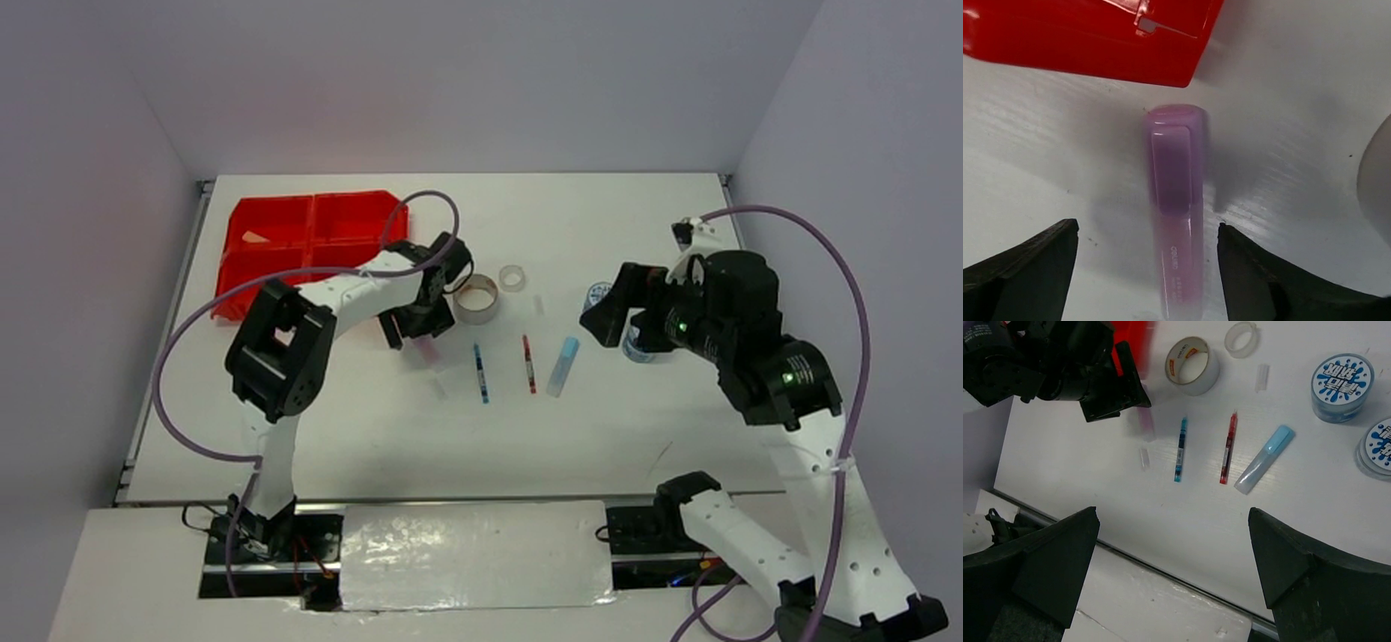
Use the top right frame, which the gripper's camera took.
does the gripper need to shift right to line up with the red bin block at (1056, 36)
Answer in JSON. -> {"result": false}
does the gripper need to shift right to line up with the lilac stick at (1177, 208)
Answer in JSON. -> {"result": true}
